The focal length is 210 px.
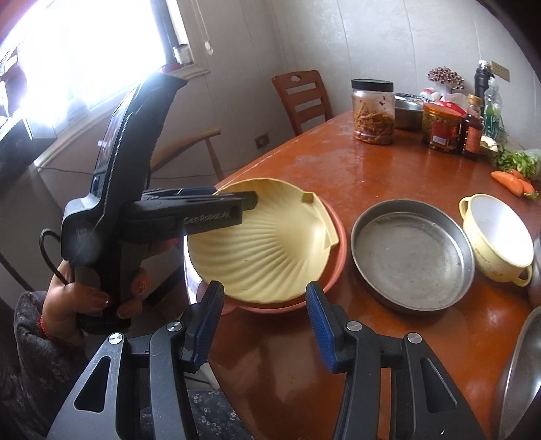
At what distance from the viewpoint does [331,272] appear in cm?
16.6

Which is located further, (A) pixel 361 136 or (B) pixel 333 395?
(A) pixel 361 136

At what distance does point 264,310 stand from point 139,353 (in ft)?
0.33

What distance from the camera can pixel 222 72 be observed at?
0.86 meters

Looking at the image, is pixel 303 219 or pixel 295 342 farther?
pixel 303 219

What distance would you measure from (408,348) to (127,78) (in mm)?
1129

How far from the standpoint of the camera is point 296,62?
1.06m

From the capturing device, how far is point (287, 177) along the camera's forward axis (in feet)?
1.09

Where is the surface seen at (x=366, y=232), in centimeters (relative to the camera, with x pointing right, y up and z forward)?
(10.7, -0.1, 20.7)

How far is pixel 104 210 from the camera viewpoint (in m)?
0.09

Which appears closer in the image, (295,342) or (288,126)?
(295,342)

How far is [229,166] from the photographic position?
3.822 ft

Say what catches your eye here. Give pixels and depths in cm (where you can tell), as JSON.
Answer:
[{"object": "round metal pan", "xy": [411, 254], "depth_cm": 17.8}, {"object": "red-orange plate", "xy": [337, 262], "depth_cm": 17.0}, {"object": "cream two-handled bowl", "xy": [495, 234]}, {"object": "cream shell-shaped plate", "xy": [267, 244], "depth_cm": 21.0}]

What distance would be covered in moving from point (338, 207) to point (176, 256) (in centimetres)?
107.7

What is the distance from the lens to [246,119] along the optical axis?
111.6cm

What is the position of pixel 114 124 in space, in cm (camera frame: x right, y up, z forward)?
(-10.5, 7.4, 10.0)

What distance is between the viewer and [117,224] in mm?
97

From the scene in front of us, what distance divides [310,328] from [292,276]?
4.8 centimetres
